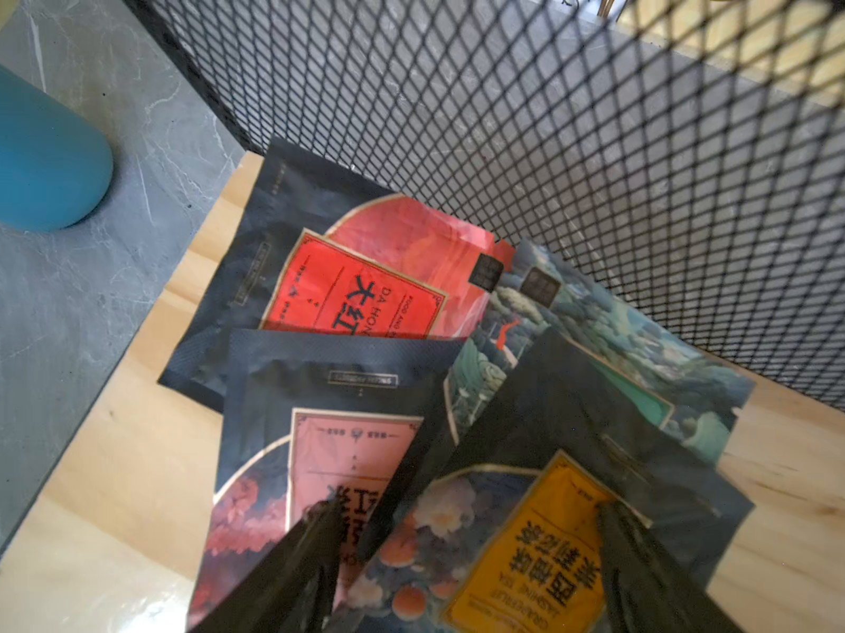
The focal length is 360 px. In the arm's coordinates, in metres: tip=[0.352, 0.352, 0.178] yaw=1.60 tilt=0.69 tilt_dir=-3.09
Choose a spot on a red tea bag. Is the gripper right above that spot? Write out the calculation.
Red tea bag: at (363, 295)
Spot straight below the gripper: (465, 522)
Gap right in the picture ≈ -0.031 m
Gap up in the picture ≈ 0.058 m
Picture right, in the arm's axes = (cos(yaw), sin(yaw)) = (cos(1.60), sin(1.60)) = (-0.029, 1.000)
Picture up, in the arm's axes = (-sin(yaw), cos(yaw)) = (-1.000, -0.029)
Move = gap right × picture right + gap up × picture up = -0.031 × (-0.029, 1.000) + 0.058 × (-1.000, -0.029) = (-0.057, -0.033) m
Goal = tip + move = (0.352, 0.352) + (-0.057, -0.033) = (0.295, 0.319) m
Length of the move = √((-0.057)² + (-0.033)²) = 0.066 m
Lined up (within 0.02 m)? 0.066 ≥ 0.02, so no
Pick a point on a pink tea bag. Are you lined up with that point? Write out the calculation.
Pink tea bag: at (340, 456)
Spot straight below the gripper: (465, 522)
Gap right in the picture ≈ -0.034 m
Gap up in the picture ≈ 0.016 m
Picture right, in the arm's axes = (cos(yaw), sin(yaw)) = (cos(1.60), sin(1.60)) = (-0.029, 1.000)
Picture up, in the arm's axes = (-sin(yaw), cos(yaw)) = (-1.000, -0.029)
Move = gap right × picture right + gap up × picture up = -0.034 × (-0.029, 1.000) + 0.016 × (-1.000, -0.029) = (-0.015, -0.034) m
Goal = tip + move = (0.352, 0.352) + (-0.015, -0.034) = (0.337, 0.318) m
Length of the move = √((-0.015)² + (-0.034)²) = 0.037 m
Lined up (within 0.02 m)? 0.037 ≥ 0.02, so no
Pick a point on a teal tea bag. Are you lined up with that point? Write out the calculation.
Teal tea bag: at (630, 372)
Spot straight below the gripper: (465, 522)
Gap right in the picture ≈ 0.044 m
Gap up in the picture ≈ 0.037 m
Picture right, in the arm's axes = (cos(yaw), sin(yaw)) = (cos(1.60), sin(1.60)) = (-0.029, 1.000)
Picture up, in the arm's axes = (-sin(yaw), cos(yaw)) = (-1.000, -0.029)
Move = gap right × picture right + gap up × picture up = 0.044 × (-0.029, 1.000) + 0.037 × (-1.000, -0.029) = (-0.038, 0.043) m
Goal = tip + move = (0.352, 0.352) + (-0.038, 0.043) = (0.314, 0.395) m
Length of the move = √((-0.038)² + 0.043²) = 0.057 m
Lined up (within 0.02 m)? 0.057 ≥ 0.02, so no
